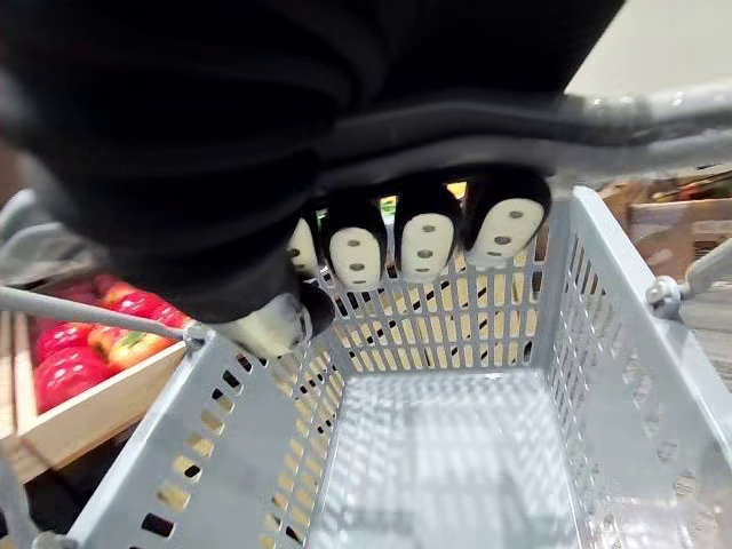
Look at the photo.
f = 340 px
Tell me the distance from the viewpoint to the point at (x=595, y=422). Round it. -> 8 in
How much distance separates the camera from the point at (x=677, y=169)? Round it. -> 3 in
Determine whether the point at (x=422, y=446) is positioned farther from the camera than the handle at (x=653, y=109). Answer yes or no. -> Yes
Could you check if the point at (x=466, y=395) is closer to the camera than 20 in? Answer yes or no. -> Yes
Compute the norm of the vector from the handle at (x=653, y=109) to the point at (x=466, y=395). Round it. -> 13 in
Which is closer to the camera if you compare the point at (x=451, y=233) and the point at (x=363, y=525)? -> The point at (x=451, y=233)
